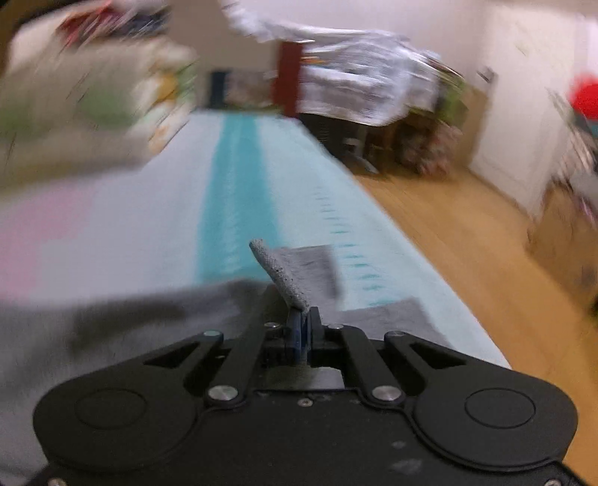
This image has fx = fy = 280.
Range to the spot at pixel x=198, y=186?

410 millimetres

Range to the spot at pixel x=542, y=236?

1072 millimetres

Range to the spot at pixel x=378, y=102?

1341 millimetres

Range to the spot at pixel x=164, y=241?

290 millimetres

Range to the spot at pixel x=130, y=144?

454 millimetres

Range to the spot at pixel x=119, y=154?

455 millimetres

